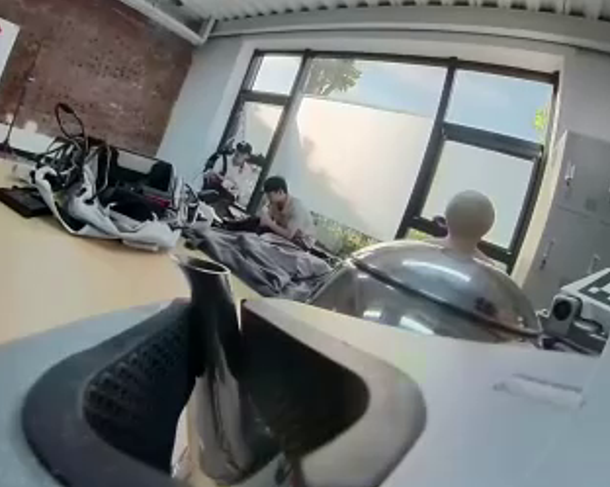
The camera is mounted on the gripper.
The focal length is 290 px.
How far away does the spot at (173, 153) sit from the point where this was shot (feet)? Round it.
Approx. 13 ft
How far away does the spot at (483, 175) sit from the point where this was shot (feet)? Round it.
Approx. 8 ft
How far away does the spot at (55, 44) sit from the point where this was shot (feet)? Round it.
Approx. 7 ft
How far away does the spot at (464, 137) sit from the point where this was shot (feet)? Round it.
Approx. 8 ft
